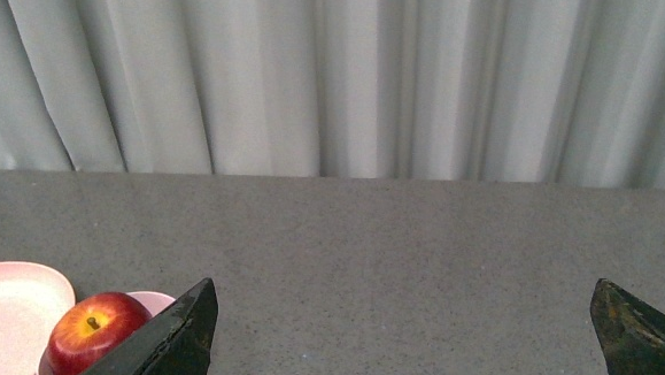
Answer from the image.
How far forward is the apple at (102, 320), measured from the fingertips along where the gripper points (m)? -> approximately 0.179 m
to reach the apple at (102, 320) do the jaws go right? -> no
